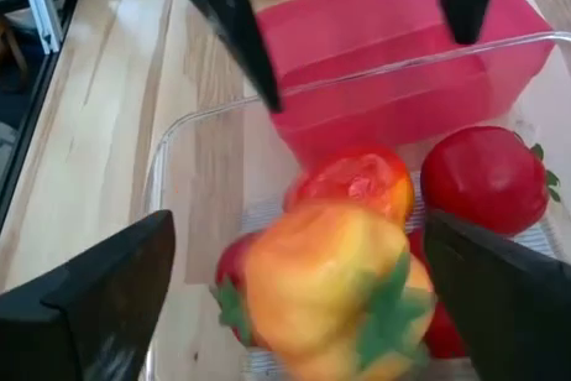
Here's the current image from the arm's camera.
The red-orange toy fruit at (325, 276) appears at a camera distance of 14.9 centimetres.
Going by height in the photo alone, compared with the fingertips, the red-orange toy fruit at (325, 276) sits lower.
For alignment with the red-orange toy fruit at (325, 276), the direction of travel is right.
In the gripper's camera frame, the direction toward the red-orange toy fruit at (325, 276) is down.
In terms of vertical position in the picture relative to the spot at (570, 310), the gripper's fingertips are further up.
